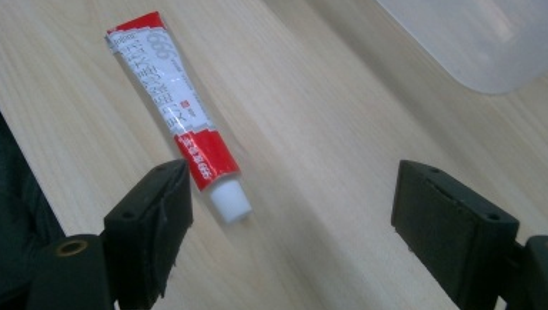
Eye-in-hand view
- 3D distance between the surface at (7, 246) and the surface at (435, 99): 12 in
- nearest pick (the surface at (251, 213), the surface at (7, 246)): The surface at (251, 213)
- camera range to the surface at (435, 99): 7 in
